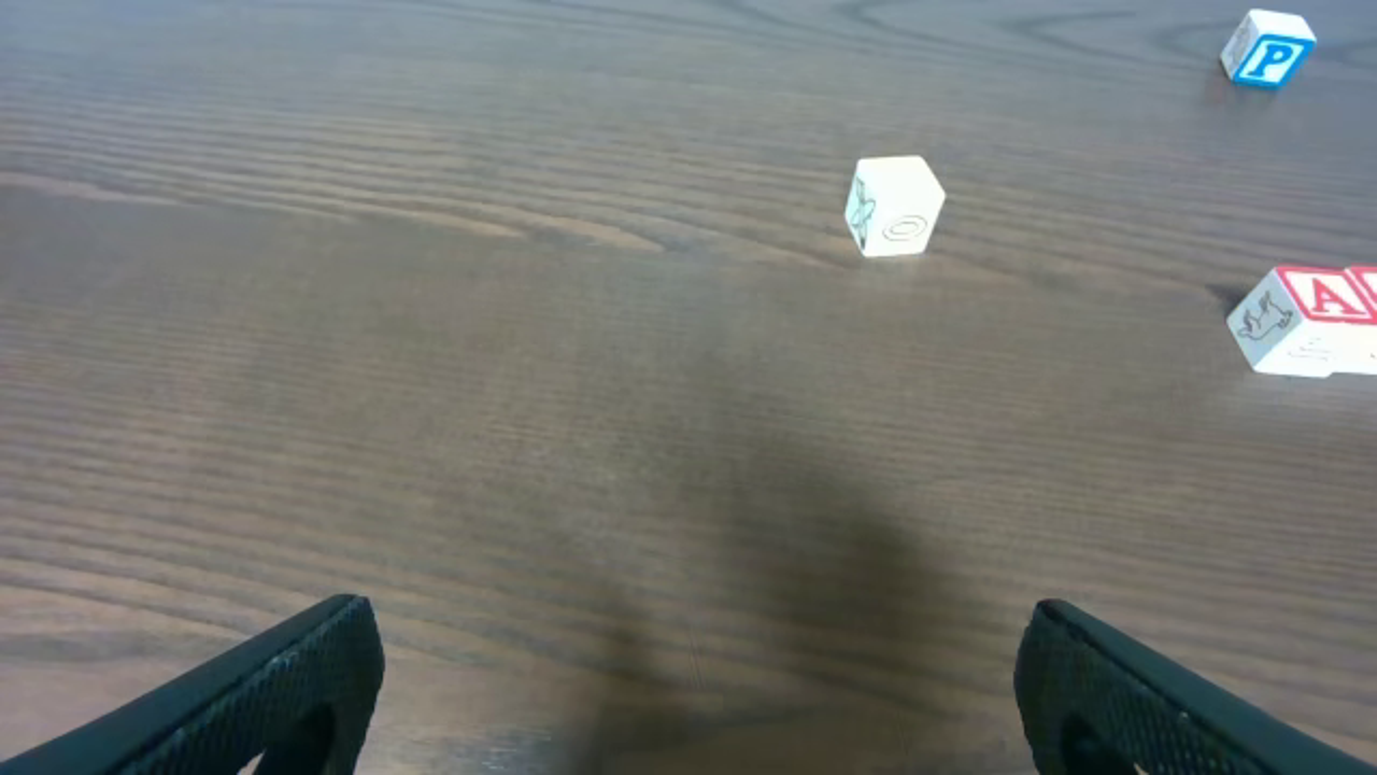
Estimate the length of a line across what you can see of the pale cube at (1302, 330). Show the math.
Actual size: about 4.2 cm
Opposite edges: (1302, 268), (1302, 375)
Apparent size = 375 - 268 = 107 px
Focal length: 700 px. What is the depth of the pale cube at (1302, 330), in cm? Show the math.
Depth = focal length * actual size / apparent size = 700 * 4.2 / 107 = 27.5 cm
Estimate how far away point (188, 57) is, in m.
0.386
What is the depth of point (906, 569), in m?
0.220
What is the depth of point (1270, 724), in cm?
6.2
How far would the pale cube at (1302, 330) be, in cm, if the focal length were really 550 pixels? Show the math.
Depth = focal length * actual size / apparent size = 550 * 4.2 / 107 = 21.6 cm
